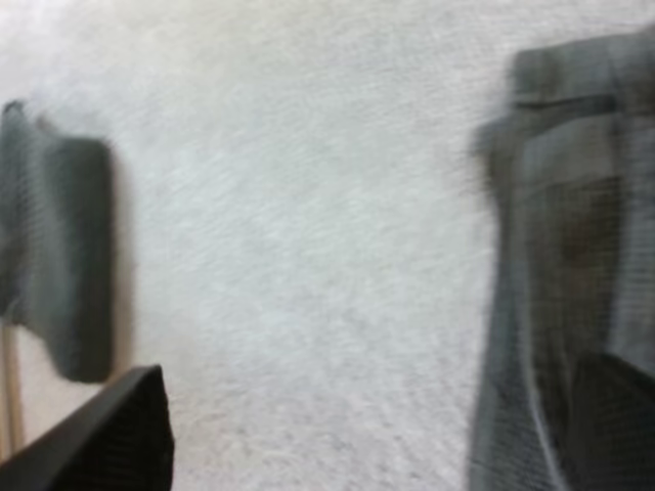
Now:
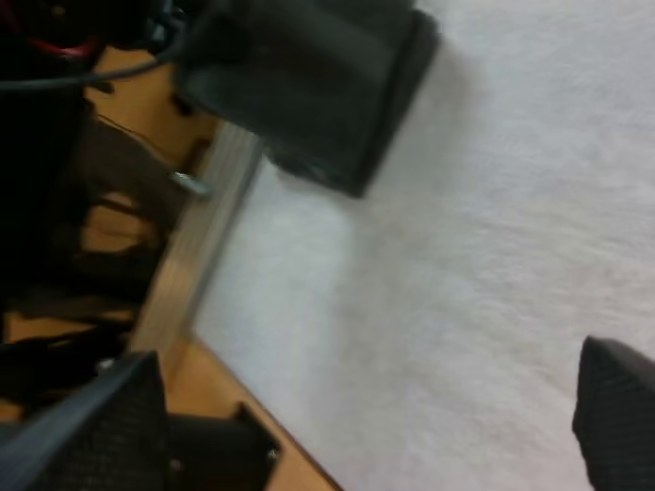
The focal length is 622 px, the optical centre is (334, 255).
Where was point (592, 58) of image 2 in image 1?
[279, 204]
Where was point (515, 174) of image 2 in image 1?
[249, 370]
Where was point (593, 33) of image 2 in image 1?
[269, 162]
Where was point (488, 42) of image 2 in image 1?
[164, 164]
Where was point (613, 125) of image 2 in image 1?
[331, 314]
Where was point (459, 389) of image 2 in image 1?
out of view
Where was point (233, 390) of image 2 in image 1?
out of view
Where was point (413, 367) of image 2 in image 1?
out of view
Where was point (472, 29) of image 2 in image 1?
[140, 142]
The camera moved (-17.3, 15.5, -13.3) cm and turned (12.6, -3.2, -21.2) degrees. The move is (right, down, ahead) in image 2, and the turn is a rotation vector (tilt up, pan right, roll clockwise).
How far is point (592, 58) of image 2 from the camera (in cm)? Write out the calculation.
Same point in image 1: (279, 204)
Lens distortion: small
Corrected for the turn = (279, 204) rotated by (-12.6, 3.2, 21.2) degrees = (310, 328)
Disparity in x = 310 - 592 = -282 px
Pixels from centre = 310 - 334 = -24 px
Depth = (focal length × move right - pixels from centre × move ahead) / disparity = (622 × (-17.3) - (-24) × (-13.3)) / (-282) = (-10760.6 - 319.2) / (-282) = -11079.8 / (-282) = 39.3 cm
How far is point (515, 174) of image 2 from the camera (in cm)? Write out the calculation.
Same point in image 1: (249, 370)
Lens distortion: small
Corrected for the turn = (249, 370) rotated by (-12.6, 3.2, 21.2) degrees = (216, 480)
Disparity in y = 480 - 174 = 306 px
Pixels from centre = 480 - 255 = 225 px
Depth = (focal length × move down - pixels from centre × move ahead) / disparity = (622 × 15.5 - 225 × (-13.3)) / 306 = (9641 - (-2992.5)) / 306 = 12633.5 / 306 = 41.3 cm
